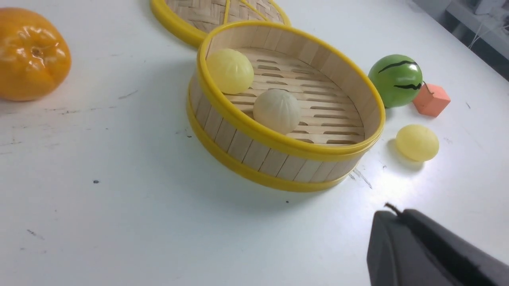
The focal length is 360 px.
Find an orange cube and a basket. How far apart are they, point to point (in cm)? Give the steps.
Orange cube: pixel (432, 100), depth ≈ 56.0 cm
Basket: pixel (301, 161), depth ≈ 34.4 cm
Offset in the image plane ≈ 24.5 cm
Depth offset = 56.0 - 34.4 = 21.6 cm
Total distance = sqrt(offset in the image plane^2 + depth offset^2) = sqrt(24.5^2 + 21.6^2) = 32.7 cm
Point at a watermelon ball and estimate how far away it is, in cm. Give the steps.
Location: (395, 74)
Opposite edges: (385, 56), (410, 102)
Apparent size = sqrt((410 - 385)^2 + (102 - 56)^2) = 52 px
Physical size ≈ 7.6 cm
Depth = focal length * physical size / apparent size = 360 * 7.6 / 52 = 52.6 cm
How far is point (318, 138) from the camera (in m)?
0.405
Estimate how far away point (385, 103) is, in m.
0.524
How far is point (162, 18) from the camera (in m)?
0.493
